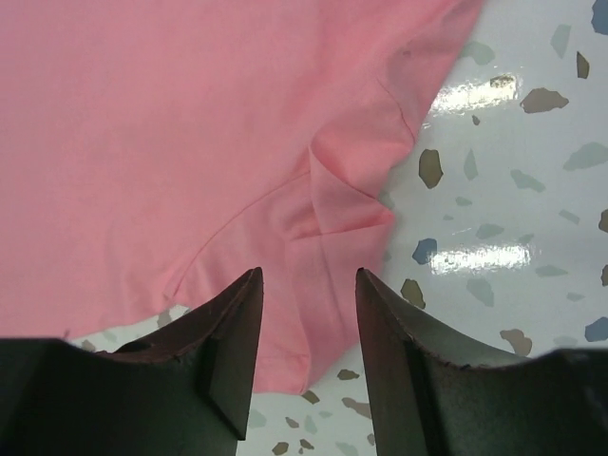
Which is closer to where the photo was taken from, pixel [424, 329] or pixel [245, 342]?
Pixel [424, 329]
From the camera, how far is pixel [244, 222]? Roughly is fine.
23 cm
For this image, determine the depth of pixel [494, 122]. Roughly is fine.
19 cm
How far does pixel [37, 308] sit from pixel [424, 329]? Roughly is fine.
30 cm
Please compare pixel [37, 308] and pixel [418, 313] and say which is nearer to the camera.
Pixel [418, 313]
